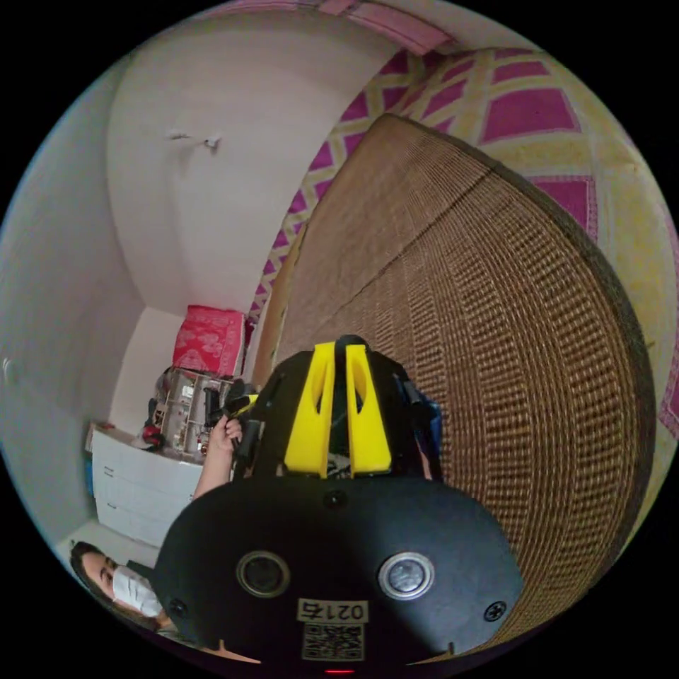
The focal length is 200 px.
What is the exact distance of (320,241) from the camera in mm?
767

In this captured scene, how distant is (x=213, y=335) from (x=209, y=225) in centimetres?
150.2

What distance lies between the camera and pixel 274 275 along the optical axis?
1948mm

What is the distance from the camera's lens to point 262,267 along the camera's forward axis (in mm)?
1853

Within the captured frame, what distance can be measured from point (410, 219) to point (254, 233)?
1.659 m

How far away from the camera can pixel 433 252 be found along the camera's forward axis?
0.216 m

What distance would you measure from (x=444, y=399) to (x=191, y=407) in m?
3.123

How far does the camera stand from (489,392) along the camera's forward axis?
0.127 m

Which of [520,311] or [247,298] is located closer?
[520,311]

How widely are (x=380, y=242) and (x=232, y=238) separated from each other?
1.741 m

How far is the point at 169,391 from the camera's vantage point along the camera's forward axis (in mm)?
2089

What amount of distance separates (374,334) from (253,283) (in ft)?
7.124

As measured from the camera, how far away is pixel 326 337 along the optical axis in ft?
1.442

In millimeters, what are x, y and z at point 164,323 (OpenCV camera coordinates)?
(-2823, -325, 2450)

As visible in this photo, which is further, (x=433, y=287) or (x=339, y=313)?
(x=339, y=313)

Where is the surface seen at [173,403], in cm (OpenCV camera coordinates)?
(-233.4, 82.6, 213.5)

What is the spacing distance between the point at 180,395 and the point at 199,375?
0.400 meters

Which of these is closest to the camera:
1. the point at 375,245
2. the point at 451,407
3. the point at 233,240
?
the point at 451,407

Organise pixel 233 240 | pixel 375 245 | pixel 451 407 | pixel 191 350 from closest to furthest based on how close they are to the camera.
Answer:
pixel 451 407, pixel 375 245, pixel 233 240, pixel 191 350

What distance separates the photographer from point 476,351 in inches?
5.77

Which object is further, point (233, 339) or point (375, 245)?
point (233, 339)

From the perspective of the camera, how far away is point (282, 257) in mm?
1724

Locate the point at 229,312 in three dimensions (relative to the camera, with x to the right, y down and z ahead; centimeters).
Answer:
(-156.8, -43.5, 254.2)
